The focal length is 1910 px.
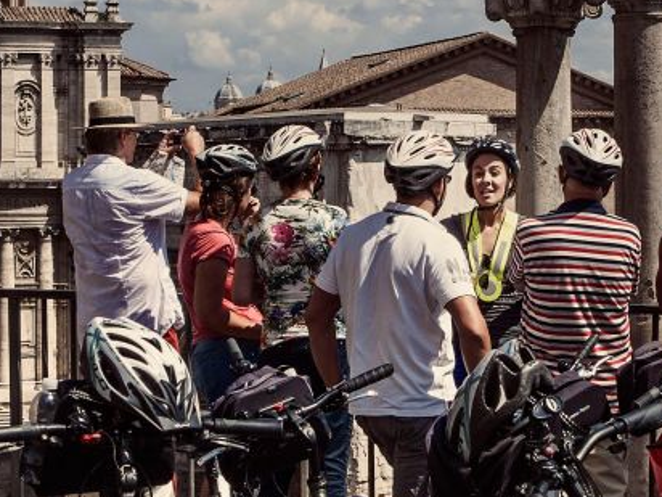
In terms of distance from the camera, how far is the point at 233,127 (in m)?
31.8

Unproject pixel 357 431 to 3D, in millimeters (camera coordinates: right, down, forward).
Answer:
(214, 1465, 15336)

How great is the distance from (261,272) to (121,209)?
1.86 ft

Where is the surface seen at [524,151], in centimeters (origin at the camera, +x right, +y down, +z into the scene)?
(149, -74, 1461)

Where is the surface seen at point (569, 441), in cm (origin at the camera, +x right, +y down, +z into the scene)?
(57, 46, 452)

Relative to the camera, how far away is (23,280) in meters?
53.3

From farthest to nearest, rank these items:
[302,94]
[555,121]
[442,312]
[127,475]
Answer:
[302,94] → [555,121] → [442,312] → [127,475]

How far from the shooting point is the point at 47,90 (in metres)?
54.0

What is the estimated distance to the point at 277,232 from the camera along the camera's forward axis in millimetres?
6301

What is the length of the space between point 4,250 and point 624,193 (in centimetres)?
4026

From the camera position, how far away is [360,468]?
1470 centimetres

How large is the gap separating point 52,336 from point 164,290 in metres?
38.5

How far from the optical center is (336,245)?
19.2ft

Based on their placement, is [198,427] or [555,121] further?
[555,121]

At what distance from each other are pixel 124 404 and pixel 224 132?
92.3 ft

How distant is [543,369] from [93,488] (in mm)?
1092

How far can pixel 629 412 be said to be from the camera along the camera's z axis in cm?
455

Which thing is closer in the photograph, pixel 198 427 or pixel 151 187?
pixel 198 427

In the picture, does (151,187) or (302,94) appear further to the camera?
(302,94)

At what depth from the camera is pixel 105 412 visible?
176 inches

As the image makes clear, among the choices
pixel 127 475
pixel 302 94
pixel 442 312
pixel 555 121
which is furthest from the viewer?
pixel 302 94

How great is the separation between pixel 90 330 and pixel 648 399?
1334 millimetres

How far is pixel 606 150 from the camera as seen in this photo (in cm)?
601
